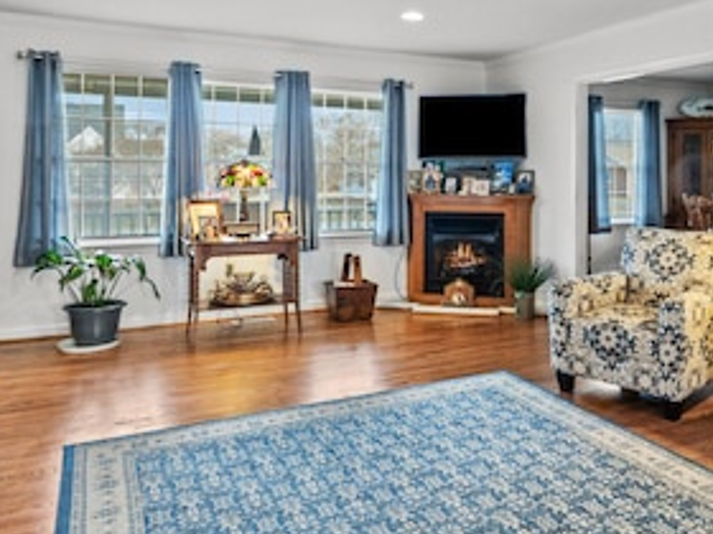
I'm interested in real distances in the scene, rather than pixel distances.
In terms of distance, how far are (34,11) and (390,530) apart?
15.0ft

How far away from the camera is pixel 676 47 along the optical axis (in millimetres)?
4416

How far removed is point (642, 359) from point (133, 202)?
4280mm

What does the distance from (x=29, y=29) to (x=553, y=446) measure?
4801mm

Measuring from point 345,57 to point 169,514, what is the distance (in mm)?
4543

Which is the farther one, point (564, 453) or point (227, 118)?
point (227, 118)

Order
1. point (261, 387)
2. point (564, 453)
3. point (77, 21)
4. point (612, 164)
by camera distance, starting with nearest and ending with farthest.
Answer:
point (564, 453), point (261, 387), point (77, 21), point (612, 164)

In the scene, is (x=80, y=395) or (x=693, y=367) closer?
(x=693, y=367)

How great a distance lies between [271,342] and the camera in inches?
222

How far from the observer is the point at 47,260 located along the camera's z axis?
5620mm

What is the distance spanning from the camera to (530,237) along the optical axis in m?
6.39

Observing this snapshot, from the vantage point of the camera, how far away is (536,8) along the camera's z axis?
15.1ft

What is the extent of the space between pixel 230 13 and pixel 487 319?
3.21 metres

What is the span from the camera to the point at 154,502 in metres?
3.07

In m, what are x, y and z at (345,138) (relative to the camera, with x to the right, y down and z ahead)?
(-0.07, -1.22, 6.75)

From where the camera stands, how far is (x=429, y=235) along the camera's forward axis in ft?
21.9

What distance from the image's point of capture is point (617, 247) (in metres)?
7.16

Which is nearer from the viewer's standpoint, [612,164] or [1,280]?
[1,280]

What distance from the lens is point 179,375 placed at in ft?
16.0

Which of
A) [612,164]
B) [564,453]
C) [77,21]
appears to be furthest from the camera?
[612,164]

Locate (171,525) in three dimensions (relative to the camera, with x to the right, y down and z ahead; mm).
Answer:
(-610, 892, 2883)

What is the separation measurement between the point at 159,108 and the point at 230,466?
145 inches

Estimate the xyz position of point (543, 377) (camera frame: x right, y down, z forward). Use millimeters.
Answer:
(1172, 673, 4386)
